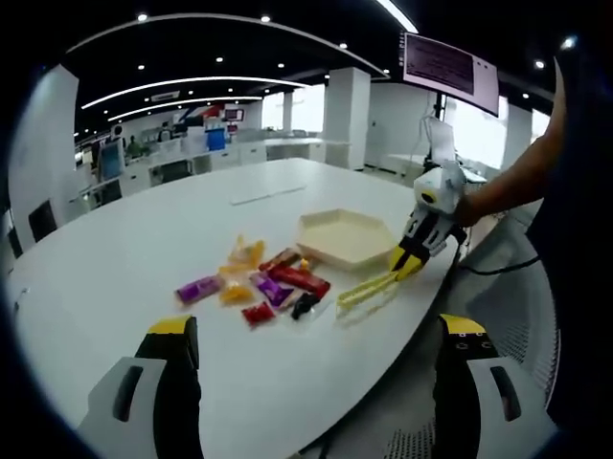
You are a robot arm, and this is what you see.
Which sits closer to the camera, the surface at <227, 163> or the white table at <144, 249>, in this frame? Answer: the white table at <144, 249>
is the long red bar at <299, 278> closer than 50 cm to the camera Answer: yes
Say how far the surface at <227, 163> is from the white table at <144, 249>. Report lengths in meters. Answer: around 2.198 m
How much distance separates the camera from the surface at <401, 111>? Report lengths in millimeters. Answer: around 3918 mm
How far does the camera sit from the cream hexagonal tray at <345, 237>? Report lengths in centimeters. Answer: around 44.3 cm
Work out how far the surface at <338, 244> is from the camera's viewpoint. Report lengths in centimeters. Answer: around 41.7 cm
